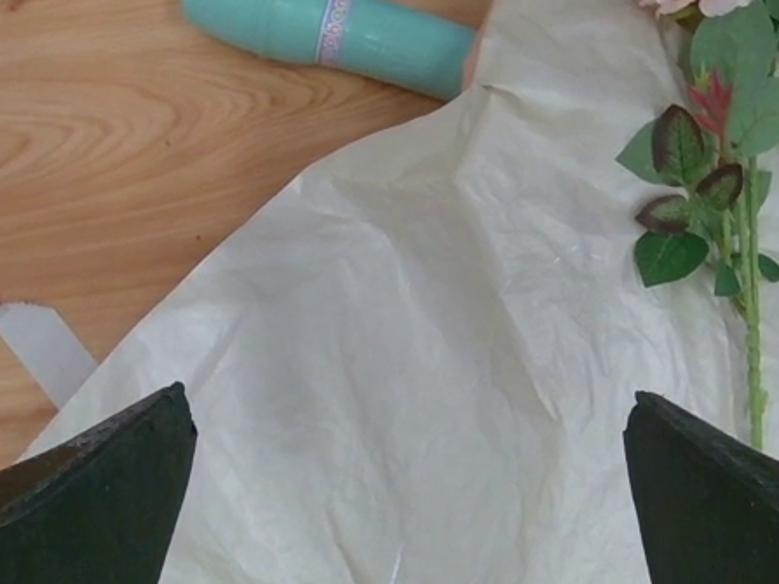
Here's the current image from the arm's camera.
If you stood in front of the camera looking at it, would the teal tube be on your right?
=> yes
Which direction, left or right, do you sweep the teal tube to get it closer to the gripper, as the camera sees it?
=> right
